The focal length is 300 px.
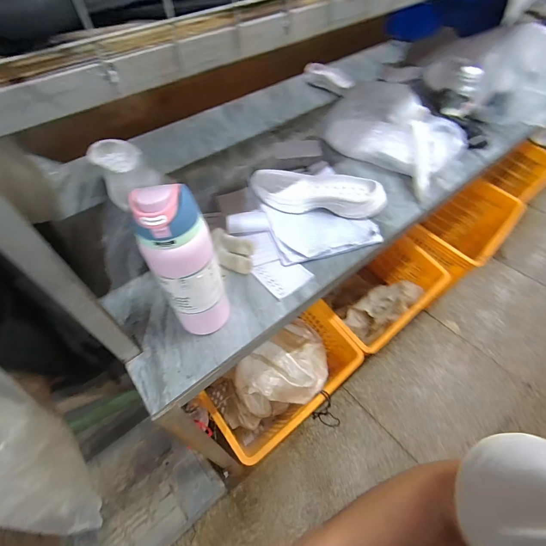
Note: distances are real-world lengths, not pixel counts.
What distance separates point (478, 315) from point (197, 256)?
168.7 cm

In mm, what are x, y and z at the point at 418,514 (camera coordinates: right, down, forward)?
(151, 249, 314)

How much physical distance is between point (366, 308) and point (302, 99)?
2.703ft

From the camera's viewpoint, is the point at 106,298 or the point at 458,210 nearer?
the point at 106,298

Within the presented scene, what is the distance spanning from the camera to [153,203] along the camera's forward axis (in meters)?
0.314

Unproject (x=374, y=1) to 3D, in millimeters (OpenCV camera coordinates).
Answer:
(132, -352, 394)

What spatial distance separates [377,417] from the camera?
1.292 meters

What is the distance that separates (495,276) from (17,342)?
199.7 centimetres

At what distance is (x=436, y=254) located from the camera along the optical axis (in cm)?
121.0

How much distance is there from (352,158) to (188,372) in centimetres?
65.8

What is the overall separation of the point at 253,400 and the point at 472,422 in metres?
0.965

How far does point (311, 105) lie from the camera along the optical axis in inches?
41.64

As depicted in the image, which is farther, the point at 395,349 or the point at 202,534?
the point at 395,349

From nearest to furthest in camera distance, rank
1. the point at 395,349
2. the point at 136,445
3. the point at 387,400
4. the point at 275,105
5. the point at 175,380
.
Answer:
the point at 175,380
the point at 136,445
the point at 275,105
the point at 387,400
the point at 395,349

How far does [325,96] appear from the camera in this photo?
106.8 centimetres

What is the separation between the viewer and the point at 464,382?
138.0 cm

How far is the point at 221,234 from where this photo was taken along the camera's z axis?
63.2 cm

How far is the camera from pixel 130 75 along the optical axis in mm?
265

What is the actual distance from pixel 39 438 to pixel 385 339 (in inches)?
35.58

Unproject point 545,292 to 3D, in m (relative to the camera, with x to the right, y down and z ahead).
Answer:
(1.455, 0.107, 1.625)

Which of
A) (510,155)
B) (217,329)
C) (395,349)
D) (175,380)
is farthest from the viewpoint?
(510,155)

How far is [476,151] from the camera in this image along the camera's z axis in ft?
2.680

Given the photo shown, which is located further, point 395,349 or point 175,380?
point 395,349
